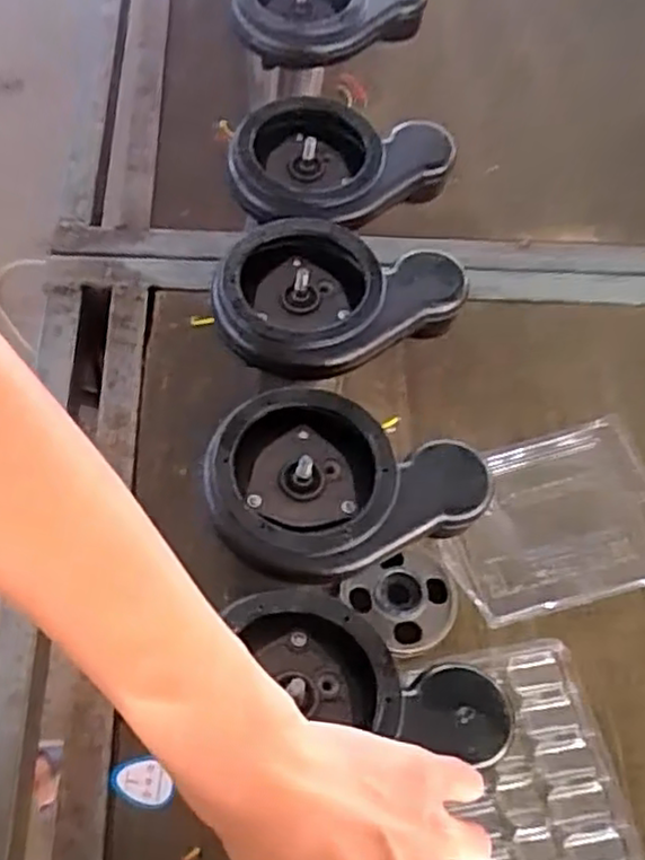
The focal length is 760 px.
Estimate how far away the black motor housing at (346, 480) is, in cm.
46.2
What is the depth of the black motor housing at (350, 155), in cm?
57.3
